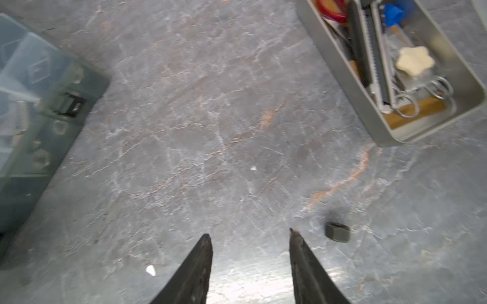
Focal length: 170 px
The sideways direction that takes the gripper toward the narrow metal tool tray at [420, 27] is right.
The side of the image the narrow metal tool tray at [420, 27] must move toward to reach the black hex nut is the left.
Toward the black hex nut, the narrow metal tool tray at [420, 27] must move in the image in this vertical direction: down.
